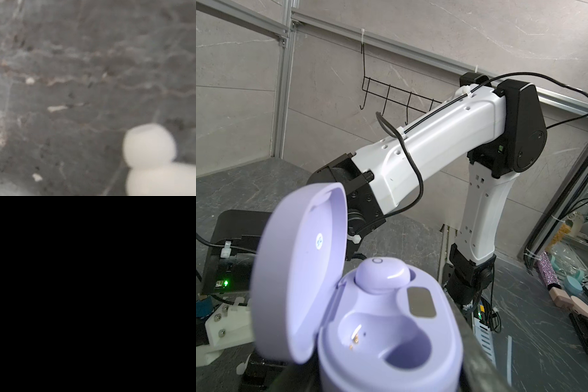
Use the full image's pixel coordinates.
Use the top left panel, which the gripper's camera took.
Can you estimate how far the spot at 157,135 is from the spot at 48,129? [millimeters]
The direct distance between the spot at 48,129 and the spot at 157,135 works out to 31 mm.
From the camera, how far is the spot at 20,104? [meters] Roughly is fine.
The distance between the lens and the spot at 20,104 is 0.08 m.
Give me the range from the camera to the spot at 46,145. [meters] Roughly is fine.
The z-distance from the camera to the spot at 46,145 is 0.08 m.
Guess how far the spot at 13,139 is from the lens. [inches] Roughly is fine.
The z-distance from the camera to the spot at 13,139 is 3 in.
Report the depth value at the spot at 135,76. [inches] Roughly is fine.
The estimated depth of the spot at 135,76 from the camera is 3 in.
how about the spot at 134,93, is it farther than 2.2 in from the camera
yes
